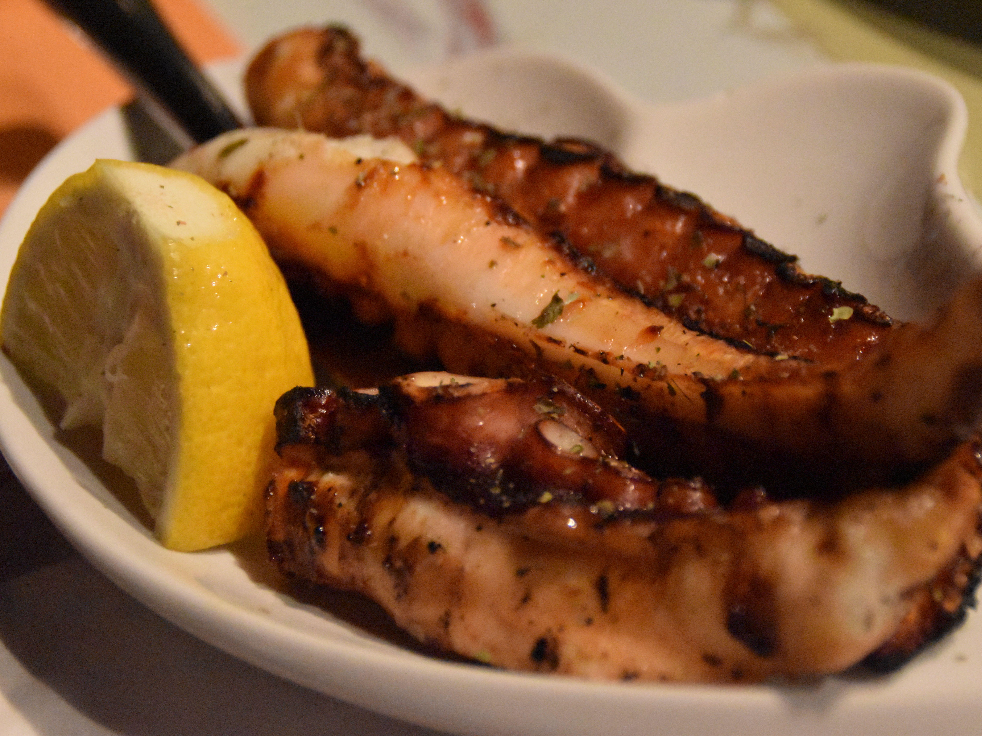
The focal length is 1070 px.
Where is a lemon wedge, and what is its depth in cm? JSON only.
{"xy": [161, 338], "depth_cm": 14.2}
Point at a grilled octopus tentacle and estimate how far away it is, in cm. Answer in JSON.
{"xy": [626, 340], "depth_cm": 14.3}
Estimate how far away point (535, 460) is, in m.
0.130
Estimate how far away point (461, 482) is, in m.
0.132
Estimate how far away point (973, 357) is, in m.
0.106
